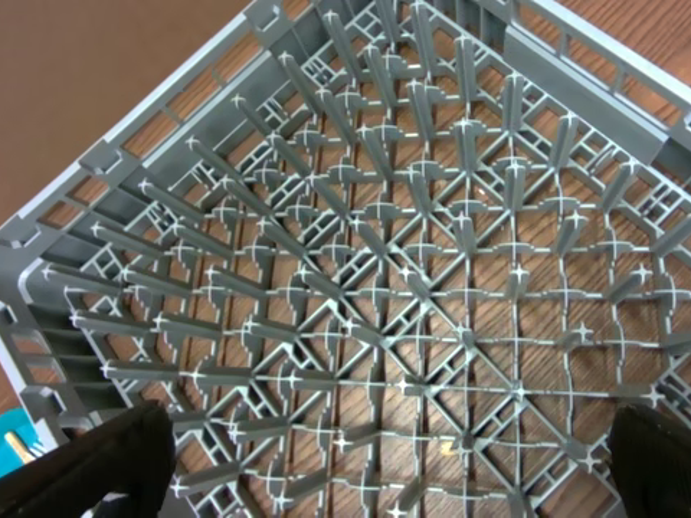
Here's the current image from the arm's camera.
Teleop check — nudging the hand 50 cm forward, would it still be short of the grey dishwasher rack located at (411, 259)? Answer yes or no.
No.
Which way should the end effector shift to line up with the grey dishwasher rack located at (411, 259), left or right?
Right.
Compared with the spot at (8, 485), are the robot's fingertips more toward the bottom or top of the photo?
Top.
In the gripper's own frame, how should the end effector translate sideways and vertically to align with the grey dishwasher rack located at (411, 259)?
1.5 cm right; 9.7 cm down.
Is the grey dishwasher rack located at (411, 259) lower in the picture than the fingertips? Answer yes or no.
No.
